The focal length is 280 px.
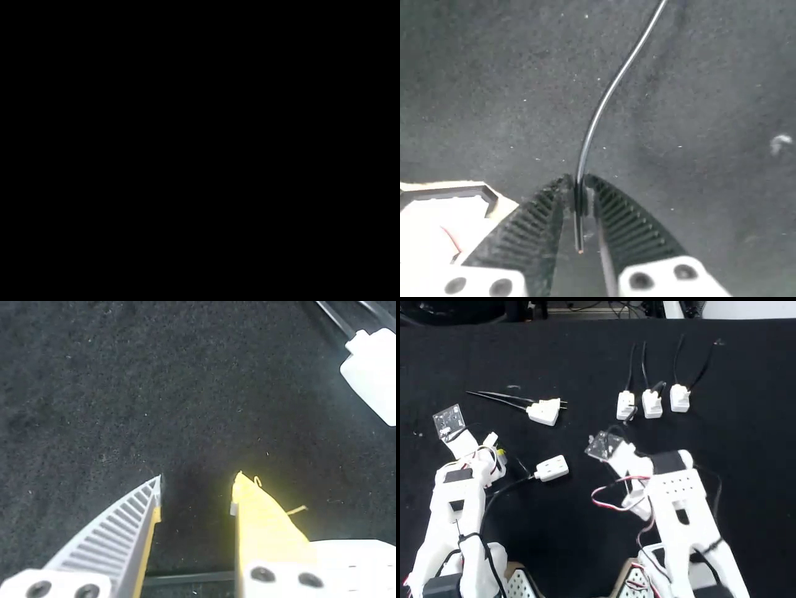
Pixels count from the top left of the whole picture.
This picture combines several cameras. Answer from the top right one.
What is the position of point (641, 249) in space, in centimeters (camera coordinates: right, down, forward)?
(1.5, 3.3, 8.8)

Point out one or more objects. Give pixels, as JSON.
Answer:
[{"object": "black cable", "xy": [608, 94]}]

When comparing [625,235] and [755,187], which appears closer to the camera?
[625,235]

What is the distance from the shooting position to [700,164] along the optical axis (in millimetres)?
172

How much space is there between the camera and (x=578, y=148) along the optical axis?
0.552 ft

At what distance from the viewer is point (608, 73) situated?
0.15 metres

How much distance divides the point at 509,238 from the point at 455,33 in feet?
0.35

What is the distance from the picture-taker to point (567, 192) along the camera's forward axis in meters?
0.12

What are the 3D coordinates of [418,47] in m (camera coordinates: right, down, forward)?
(-0.090, -0.050, 0.144)

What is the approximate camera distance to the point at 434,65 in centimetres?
14.8

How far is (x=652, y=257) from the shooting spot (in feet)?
0.28

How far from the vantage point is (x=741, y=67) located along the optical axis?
14.6 cm

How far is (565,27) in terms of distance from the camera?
5.47 inches

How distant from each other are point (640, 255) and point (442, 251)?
164 mm

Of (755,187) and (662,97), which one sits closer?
(662,97)

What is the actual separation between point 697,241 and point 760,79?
4.56 inches

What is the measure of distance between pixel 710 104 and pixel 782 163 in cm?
6.2
